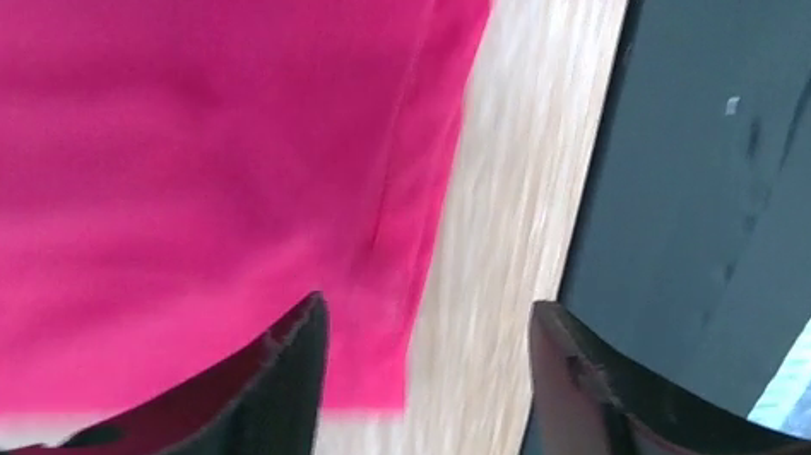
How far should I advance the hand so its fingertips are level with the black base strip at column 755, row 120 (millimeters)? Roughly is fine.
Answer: around 72 mm
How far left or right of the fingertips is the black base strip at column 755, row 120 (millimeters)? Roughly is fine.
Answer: right: 97 mm
